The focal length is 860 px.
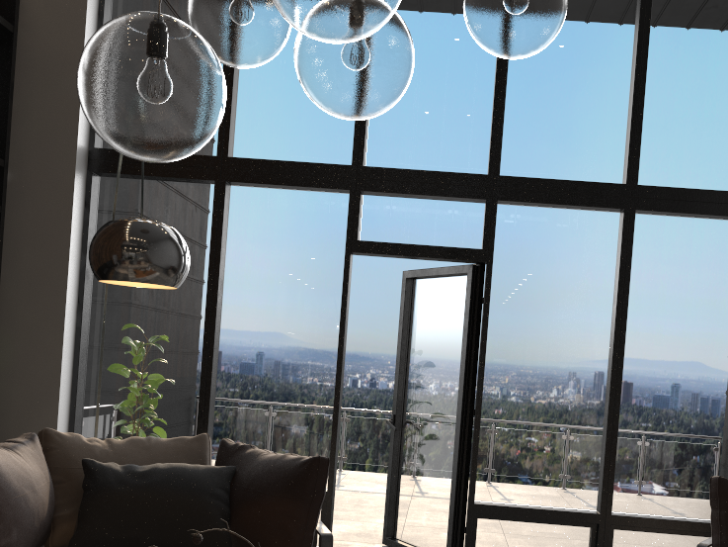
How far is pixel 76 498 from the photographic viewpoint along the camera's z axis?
3724 millimetres

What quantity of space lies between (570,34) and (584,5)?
199mm

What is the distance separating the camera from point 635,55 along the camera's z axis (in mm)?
5478

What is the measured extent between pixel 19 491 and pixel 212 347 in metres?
2.35

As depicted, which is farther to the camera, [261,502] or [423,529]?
[423,529]

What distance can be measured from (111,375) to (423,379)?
2055mm

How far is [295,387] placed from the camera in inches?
218

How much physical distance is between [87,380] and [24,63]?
78.2 inches

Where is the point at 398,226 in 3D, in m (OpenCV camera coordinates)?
(0.22, -0.30, 5.59)

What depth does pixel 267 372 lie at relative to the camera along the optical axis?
5.57 m

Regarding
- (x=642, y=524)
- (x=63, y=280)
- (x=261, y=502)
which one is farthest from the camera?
(x=63, y=280)

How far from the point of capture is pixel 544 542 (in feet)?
17.3

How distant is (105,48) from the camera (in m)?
1.41

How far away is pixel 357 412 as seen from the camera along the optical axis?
2290cm

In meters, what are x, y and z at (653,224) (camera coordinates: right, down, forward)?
(1.83, -0.31, 5.44)

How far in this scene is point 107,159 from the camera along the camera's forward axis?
5.70 metres

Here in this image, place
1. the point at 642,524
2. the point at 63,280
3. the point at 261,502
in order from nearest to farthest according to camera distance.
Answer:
1. the point at 261,502
2. the point at 642,524
3. the point at 63,280

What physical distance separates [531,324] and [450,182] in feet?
3.37

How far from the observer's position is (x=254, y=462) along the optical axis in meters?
3.82

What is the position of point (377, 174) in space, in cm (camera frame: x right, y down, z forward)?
(9, -61, 553)

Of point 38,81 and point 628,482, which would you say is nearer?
point 628,482

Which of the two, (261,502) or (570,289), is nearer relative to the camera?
(261,502)

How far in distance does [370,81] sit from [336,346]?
12.9ft
